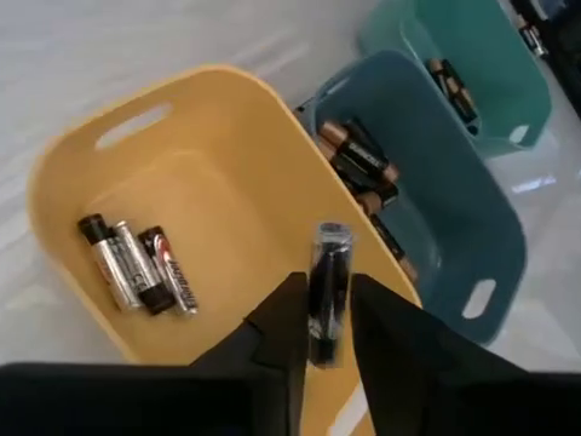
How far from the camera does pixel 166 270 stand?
0.170m

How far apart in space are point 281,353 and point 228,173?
15.1 cm

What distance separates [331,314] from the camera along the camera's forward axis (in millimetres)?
103

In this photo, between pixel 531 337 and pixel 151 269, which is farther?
pixel 531 337

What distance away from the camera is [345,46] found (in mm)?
293

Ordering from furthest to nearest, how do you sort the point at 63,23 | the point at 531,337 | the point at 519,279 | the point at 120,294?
the point at 531,337
the point at 519,279
the point at 63,23
the point at 120,294

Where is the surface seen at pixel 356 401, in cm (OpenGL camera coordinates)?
(2.8, -8.0, -16.9)

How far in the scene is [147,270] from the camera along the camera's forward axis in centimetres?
16.5

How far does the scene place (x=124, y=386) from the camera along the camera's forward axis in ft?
0.113

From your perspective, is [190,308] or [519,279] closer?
[190,308]

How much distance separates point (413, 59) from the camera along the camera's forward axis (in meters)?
0.223

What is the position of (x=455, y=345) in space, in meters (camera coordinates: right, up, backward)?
(0.027, -0.021, -0.065)

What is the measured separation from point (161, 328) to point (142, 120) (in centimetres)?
8.9

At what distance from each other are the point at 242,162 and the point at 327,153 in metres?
0.062

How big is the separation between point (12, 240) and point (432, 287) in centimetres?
23.5

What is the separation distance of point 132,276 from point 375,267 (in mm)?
108

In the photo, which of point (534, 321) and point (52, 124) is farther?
point (534, 321)

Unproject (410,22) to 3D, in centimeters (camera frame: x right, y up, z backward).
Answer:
(10.2, 16.6, -33.4)

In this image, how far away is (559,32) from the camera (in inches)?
18.48

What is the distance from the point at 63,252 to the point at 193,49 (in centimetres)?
14.2

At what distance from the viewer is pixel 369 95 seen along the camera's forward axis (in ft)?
0.793

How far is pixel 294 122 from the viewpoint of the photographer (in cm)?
16.5

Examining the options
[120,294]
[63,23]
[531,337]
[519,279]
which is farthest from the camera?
[531,337]
